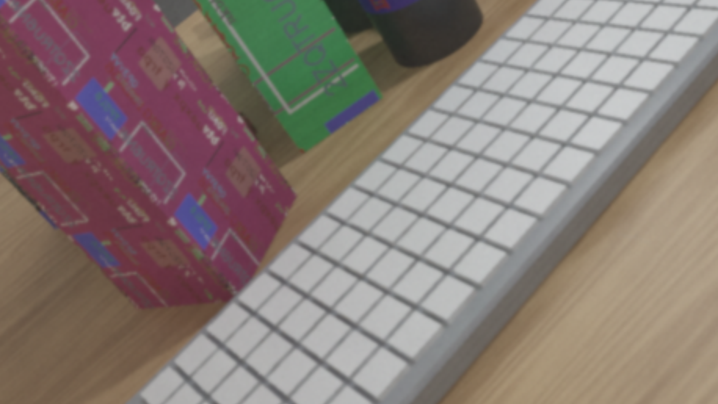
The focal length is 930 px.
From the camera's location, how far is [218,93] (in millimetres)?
459

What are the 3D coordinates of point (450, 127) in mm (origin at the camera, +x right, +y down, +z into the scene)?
(44, -36, 441)

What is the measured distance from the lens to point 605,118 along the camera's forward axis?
390 millimetres

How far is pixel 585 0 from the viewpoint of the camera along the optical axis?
463mm

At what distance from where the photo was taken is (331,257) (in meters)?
0.415

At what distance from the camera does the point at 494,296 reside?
1.145 ft

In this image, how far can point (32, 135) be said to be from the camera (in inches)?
16.29

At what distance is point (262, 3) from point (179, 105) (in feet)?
0.267

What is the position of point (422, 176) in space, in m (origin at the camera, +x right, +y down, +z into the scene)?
(0.029, -0.012, 0.429)

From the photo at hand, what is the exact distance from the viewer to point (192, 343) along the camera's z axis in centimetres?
42.0

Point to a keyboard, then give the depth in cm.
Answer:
[456,224], 38.6 cm

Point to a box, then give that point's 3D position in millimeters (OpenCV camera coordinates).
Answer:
[97,111], at (-110, -38, 399)

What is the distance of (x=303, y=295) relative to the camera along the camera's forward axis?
0.410m
